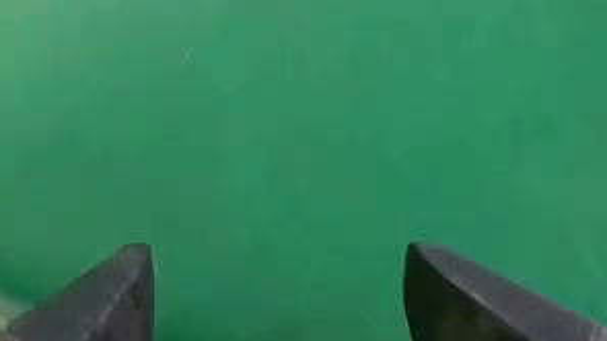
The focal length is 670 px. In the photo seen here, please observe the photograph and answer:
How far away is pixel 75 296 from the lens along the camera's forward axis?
80 millimetres

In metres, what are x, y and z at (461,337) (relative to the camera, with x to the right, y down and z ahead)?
(0.020, 0.022, 0.089)

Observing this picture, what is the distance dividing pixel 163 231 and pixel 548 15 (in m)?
0.168

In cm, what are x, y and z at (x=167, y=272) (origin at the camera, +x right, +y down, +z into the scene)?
(-4.1, 3.0, 19.5)

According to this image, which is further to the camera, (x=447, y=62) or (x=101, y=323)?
(x=447, y=62)

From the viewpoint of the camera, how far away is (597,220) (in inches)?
11.53

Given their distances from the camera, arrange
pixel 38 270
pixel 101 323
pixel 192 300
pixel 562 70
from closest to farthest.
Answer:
1. pixel 101 323
2. pixel 38 270
3. pixel 192 300
4. pixel 562 70

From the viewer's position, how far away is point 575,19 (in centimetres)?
27.0

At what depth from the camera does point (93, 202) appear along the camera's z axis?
18.1cm

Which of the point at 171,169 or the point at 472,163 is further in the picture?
the point at 472,163

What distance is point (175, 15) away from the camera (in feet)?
0.613

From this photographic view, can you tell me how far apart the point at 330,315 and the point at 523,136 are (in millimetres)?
103

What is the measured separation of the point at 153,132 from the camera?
18.8cm

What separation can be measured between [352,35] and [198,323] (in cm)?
10.4

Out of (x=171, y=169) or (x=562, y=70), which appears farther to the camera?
(x=562, y=70)

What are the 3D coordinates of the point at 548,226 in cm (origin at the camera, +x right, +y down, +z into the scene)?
(9.5, 2.2, 27.8)

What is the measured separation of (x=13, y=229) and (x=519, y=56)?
0.188 metres

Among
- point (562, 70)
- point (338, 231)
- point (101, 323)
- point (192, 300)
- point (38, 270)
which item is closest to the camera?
point (101, 323)

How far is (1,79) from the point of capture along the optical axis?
0.164 meters

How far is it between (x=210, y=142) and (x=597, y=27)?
0.559 ft

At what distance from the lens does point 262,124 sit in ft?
0.675

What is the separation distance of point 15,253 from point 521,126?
187 mm

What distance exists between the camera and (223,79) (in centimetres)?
19.7
